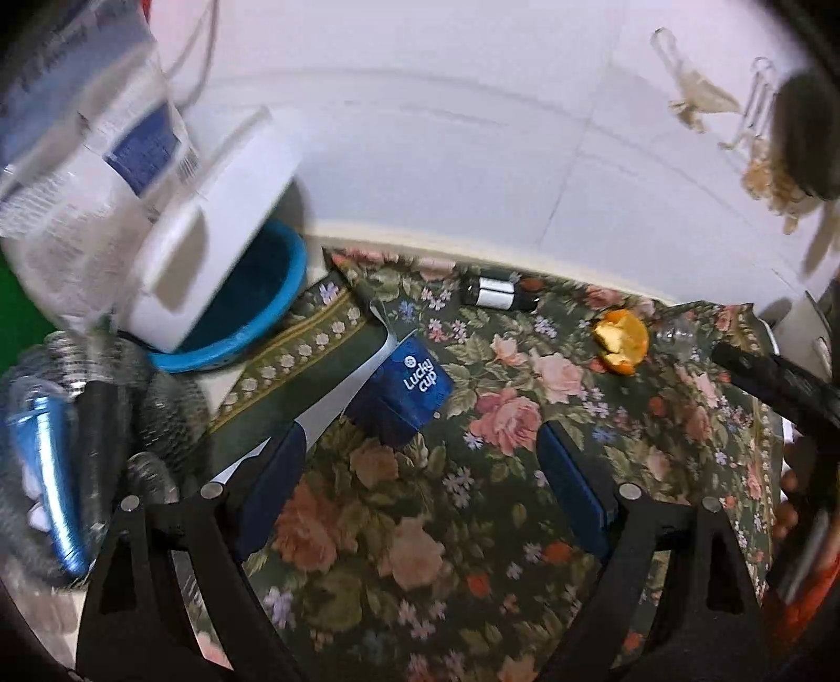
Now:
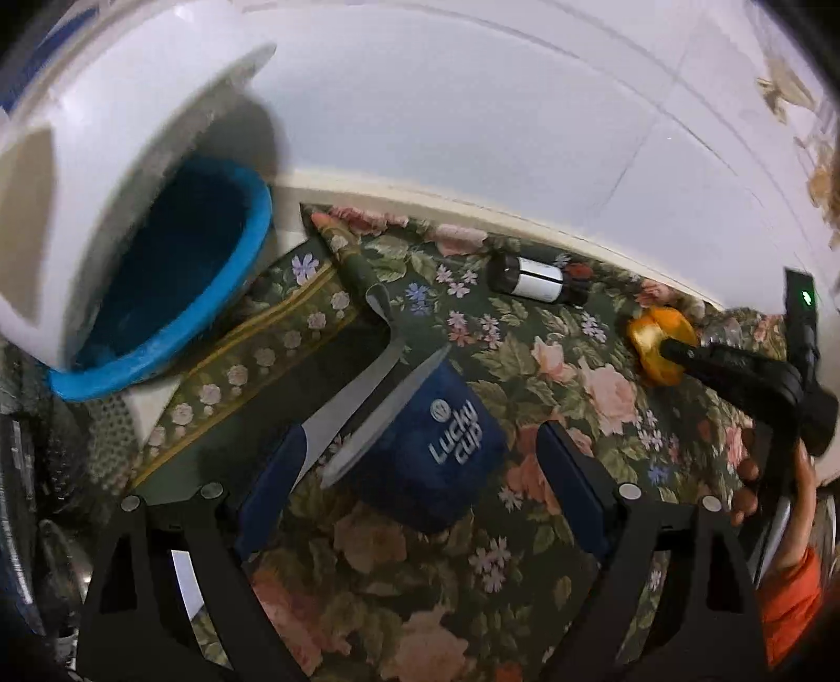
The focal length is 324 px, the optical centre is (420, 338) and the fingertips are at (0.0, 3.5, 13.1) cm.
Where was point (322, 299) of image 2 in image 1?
[341, 312]
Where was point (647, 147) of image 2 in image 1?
[571, 184]
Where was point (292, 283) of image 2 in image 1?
[320, 302]
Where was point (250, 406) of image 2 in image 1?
[294, 380]
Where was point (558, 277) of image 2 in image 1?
[510, 290]
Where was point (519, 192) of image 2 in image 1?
[477, 230]
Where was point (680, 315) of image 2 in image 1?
[629, 313]
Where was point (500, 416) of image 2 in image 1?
[465, 387]
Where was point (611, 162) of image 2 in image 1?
[543, 200]
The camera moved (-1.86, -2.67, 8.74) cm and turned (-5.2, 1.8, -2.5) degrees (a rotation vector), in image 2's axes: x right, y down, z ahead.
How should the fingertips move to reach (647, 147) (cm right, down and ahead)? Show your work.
Match in image 1: (571, 184)
Lens distortion: too large to triangulate
Estimated depth ≈ 15.4 cm
Right of the camera ≈ 15.8 cm
Down from the camera ≈ -13.3 cm
From the fingertips = (right, down, depth) − fingertips = (15.8, -13.3, 15.4) − (0.0, 3.5, 13.1) = (15.8, -16.8, 2.3) cm
If I closed now, would that point be between the fingertips? no
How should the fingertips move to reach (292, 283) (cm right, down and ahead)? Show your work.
Match in image 1: (320, 302)
Lens distortion: too large to triangulate
Estimated depth ≈ 17.4 cm
Right of the camera ≈ -7.4 cm
Down from the camera ≈ -3.1 cm
From the fingertips = (right, down, depth) − fingertips = (-7.4, -3.1, 17.4) − (0.0, 3.5, 13.1) = (-7.4, -6.6, 4.3) cm
If I closed now, would that point be between the fingertips? no
